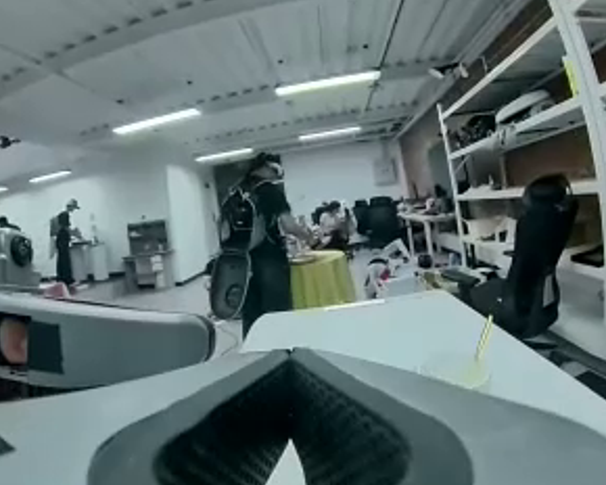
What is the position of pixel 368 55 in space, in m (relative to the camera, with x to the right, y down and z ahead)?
(0.848, -2.319, 3.491)

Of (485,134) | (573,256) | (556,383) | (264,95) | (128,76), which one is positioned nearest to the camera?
(556,383)

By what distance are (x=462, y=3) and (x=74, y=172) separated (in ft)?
18.792

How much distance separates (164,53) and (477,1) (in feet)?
10.706

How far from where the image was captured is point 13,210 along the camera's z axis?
3938mm

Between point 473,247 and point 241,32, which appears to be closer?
point 241,32

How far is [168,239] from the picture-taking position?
4.650m

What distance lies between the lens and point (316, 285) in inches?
91.26

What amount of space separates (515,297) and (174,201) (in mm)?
4521

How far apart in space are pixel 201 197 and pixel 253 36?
2.903 meters

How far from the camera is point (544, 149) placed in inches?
89.82

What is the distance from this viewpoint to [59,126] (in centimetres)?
370.2

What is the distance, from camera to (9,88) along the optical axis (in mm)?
2300

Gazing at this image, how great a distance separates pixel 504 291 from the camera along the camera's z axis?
4.774 feet

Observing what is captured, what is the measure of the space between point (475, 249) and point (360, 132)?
2734 millimetres

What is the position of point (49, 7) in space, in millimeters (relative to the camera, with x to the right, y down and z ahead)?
(-1974, -1750, 1606)

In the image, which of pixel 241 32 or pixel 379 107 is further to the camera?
pixel 379 107

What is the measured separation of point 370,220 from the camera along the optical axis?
5215 mm

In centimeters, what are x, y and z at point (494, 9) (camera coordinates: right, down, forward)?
(207.5, -239.5, 251.9)

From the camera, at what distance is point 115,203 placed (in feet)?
14.512

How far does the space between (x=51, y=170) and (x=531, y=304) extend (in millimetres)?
5813

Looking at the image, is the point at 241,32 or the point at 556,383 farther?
the point at 241,32

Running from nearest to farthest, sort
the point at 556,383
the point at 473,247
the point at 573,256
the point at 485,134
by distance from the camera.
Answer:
the point at 556,383 < the point at 573,256 < the point at 485,134 < the point at 473,247
